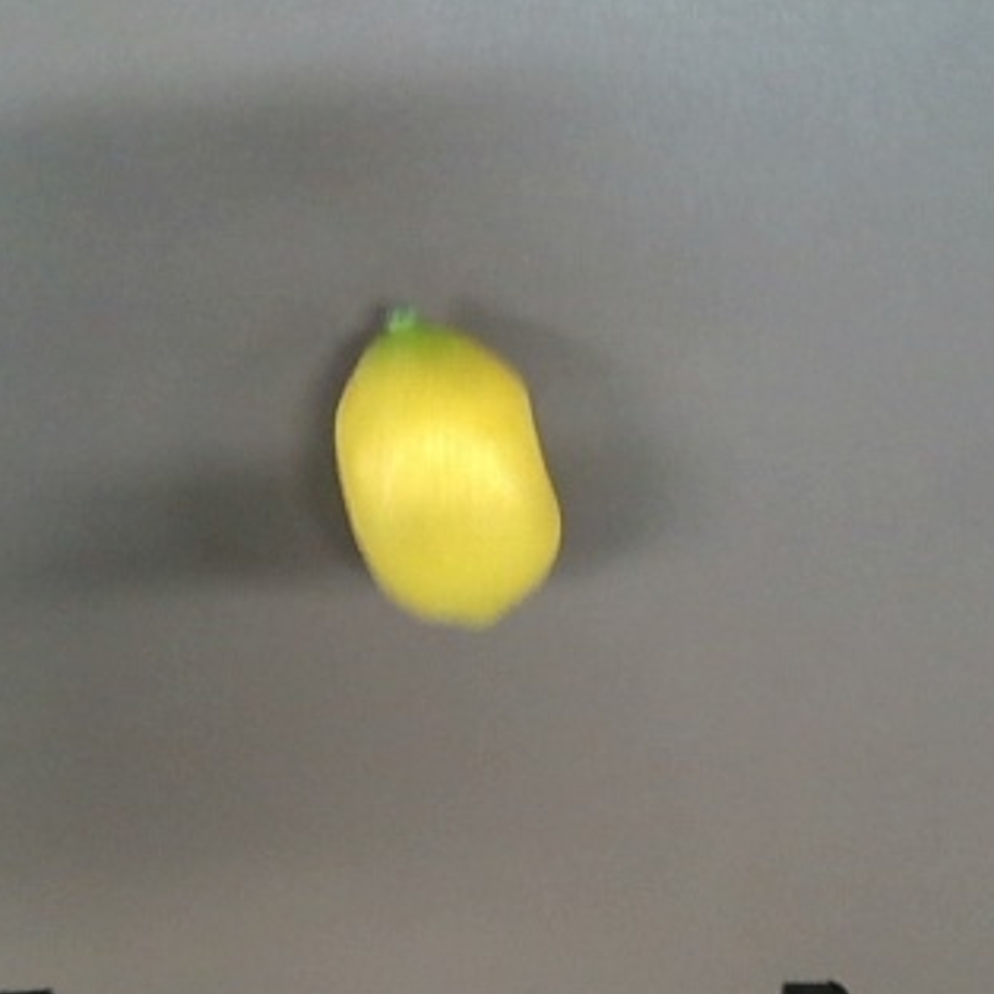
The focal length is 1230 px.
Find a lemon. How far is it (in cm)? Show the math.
Position in the image: (451, 501)
Edges: (398, 310), (485, 624)
Apparent span = sqrt((485 - 398)^2 + (624 - 310)^2) = 326 px
Actual span: about 9.7 cm
Depth = focal length * actual span / apparent span = 1230 * 9.7 / 326 = 36.6 cm
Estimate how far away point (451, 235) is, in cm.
36.0
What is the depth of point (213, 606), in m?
0.409
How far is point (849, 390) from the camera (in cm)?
37.4
